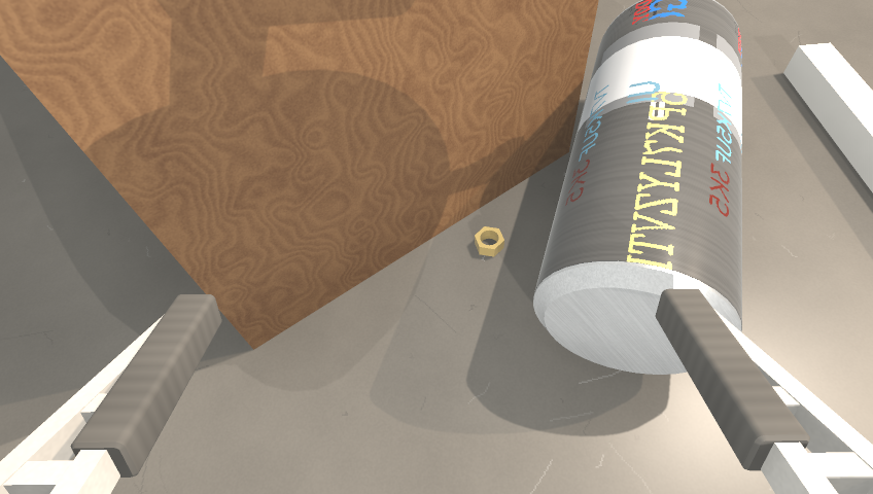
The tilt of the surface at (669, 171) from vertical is 89 degrees.
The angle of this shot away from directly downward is 36 degrees.
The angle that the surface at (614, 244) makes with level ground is 23 degrees.
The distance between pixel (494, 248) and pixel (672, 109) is 72 mm.
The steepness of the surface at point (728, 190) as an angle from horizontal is 41 degrees.
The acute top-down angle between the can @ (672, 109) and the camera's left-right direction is 71 degrees.
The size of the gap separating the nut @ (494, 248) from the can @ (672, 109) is 21 mm.
